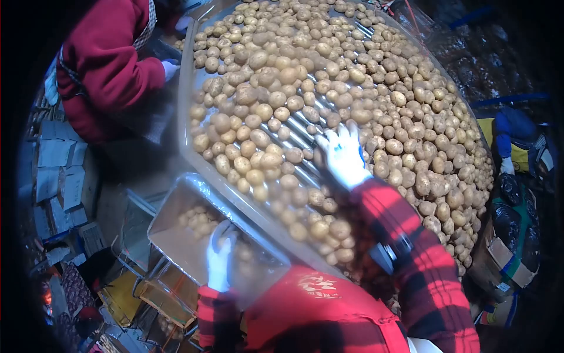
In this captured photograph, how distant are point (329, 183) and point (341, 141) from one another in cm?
12.0

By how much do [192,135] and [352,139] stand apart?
1.334ft

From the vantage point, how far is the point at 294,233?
0.451 m

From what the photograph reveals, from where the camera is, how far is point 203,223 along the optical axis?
0.665 m

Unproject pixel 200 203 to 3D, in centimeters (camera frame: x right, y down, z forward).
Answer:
(-37.1, 2.7, 65.7)

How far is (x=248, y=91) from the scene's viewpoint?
381 millimetres

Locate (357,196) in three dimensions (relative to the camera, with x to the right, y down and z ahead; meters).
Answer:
(0.123, 0.000, 0.336)

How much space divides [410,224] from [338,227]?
0.192 metres

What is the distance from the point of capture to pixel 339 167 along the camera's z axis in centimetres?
36.7

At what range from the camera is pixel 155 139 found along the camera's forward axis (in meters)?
0.578

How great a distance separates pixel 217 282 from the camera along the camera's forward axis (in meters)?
0.336

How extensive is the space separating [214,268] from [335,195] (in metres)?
0.340

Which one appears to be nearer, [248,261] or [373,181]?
[373,181]

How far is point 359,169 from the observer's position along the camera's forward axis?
1.196 feet

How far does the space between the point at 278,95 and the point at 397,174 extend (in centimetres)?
36.5

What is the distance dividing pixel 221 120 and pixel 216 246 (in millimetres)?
299

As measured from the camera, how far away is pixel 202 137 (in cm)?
41.3

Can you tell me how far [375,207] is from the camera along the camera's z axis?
305 millimetres

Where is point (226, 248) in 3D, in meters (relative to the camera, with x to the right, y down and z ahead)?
(-0.147, 0.113, 0.367)
